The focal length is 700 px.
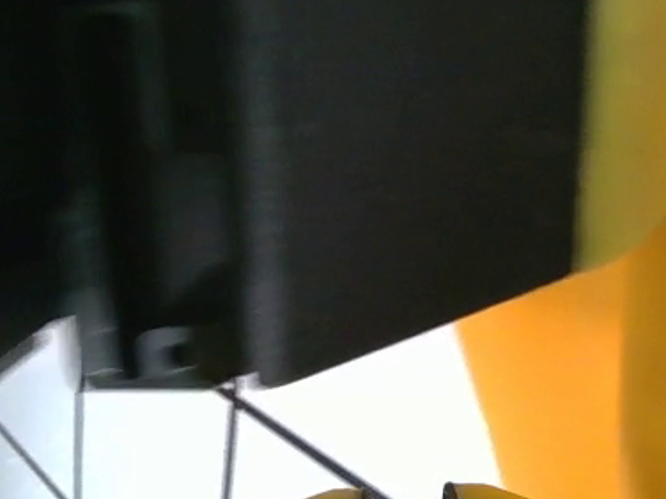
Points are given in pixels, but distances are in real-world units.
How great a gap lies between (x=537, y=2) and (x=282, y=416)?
14.9cm

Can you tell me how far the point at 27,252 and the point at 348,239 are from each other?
0.036 meters

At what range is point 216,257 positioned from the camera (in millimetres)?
77

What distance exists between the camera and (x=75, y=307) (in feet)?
0.256

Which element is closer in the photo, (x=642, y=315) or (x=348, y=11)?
(x=348, y=11)

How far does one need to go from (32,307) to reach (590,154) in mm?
61

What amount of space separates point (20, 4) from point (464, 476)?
4.75 inches

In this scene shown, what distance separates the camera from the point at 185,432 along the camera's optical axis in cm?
22.8

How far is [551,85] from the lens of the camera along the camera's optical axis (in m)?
0.062

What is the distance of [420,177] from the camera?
0.064 metres

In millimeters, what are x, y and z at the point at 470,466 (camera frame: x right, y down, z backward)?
(29, 46, -145)

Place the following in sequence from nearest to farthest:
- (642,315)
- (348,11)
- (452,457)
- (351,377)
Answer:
(348,11)
(642,315)
(452,457)
(351,377)

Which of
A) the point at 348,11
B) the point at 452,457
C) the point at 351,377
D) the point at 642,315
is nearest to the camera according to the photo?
the point at 348,11

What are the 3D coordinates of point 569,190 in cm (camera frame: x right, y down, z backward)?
(2.2, -0.6, -6.5)

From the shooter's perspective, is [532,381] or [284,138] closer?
[284,138]

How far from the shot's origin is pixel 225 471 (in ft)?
0.699

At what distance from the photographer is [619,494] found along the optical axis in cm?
12.0

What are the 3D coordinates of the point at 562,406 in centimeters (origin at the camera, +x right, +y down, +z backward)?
(4.3, 2.9, -12.7)

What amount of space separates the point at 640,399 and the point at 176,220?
84mm

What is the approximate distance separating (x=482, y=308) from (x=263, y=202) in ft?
0.078

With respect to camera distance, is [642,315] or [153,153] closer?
[153,153]

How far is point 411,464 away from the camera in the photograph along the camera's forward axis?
0.157 m

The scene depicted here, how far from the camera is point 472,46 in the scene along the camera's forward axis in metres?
0.061
